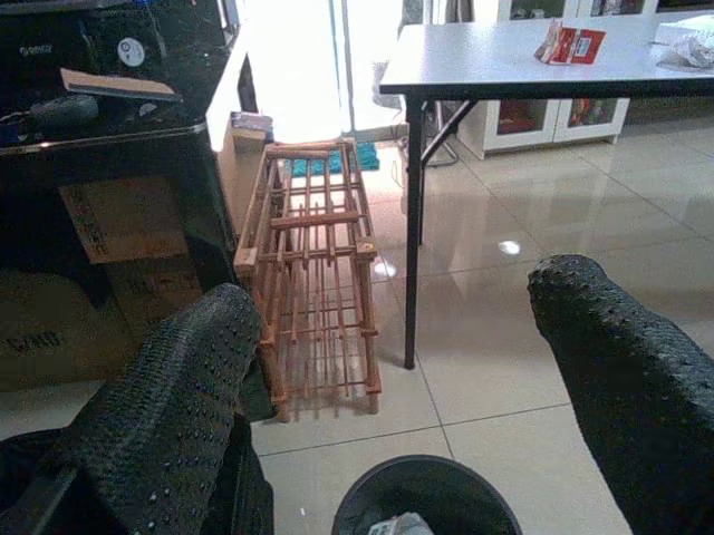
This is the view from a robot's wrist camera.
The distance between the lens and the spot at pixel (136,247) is 80.0 cm.
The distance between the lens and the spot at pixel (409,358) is 103.6 cm.
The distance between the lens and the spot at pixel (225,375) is 8.4 cm.
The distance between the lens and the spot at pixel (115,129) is 61.1 cm.
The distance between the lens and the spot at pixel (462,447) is 90.1 cm.
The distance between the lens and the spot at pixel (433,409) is 96.9 cm.
